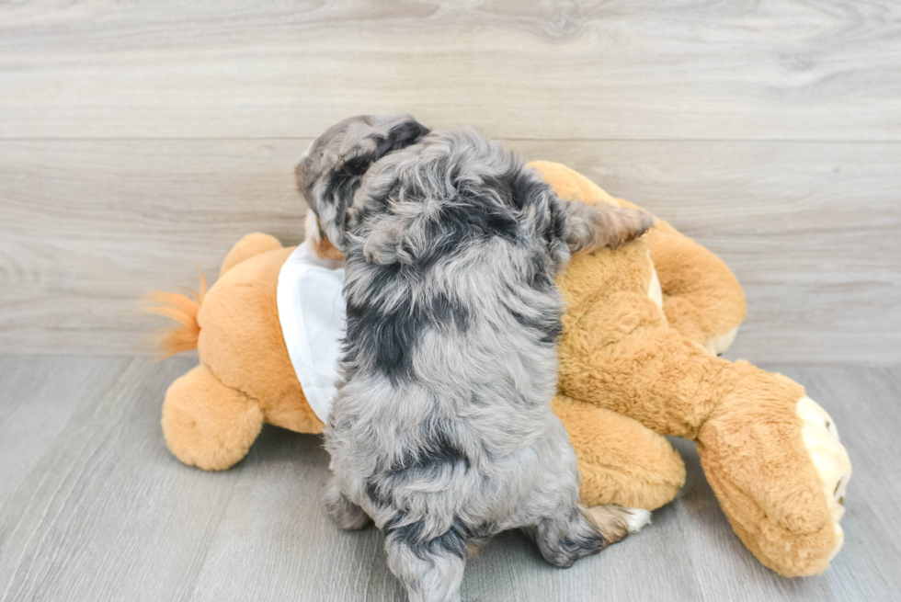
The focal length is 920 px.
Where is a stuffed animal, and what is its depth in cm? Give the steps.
Location: (601, 388)
Endpoints: (160, 311), (833, 426)
Apparent span = √((833 − 160)² + (426 − 311)²) = 683 px
Real span ≈ 43.0 cm
Distance from the camera = focal length × real span / apparent span = 920 × 43.0 / 683 = 57.9 cm
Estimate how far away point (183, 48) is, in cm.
65.4
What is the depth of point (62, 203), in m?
0.72
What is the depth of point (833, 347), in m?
0.74
